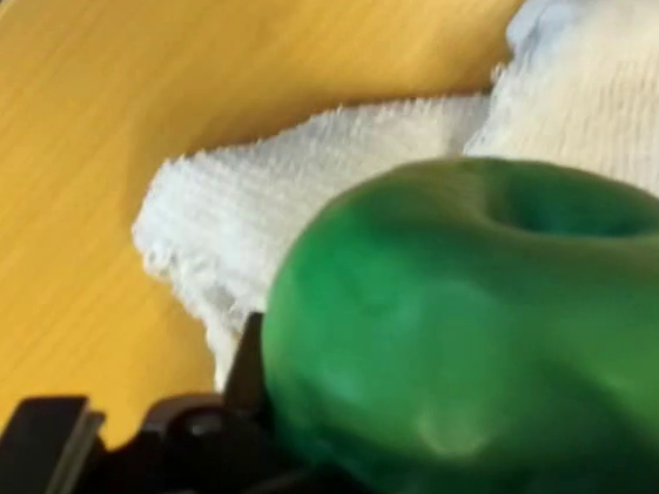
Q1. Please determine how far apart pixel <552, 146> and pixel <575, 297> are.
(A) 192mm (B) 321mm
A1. A

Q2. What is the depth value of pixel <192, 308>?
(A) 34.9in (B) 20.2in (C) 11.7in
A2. C

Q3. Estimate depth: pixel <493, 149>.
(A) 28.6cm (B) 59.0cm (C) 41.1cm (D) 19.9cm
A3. A

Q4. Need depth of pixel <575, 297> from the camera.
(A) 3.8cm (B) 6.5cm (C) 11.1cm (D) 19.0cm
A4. C

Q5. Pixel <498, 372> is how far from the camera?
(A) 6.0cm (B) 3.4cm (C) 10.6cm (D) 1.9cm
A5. C

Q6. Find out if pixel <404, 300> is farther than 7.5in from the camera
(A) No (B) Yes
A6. A

